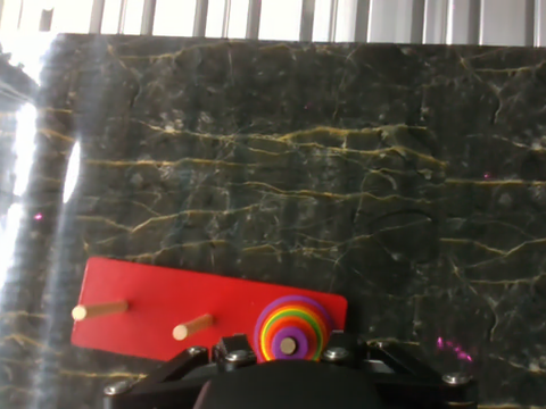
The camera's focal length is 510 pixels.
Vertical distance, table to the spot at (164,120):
0cm
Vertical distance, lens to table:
36cm
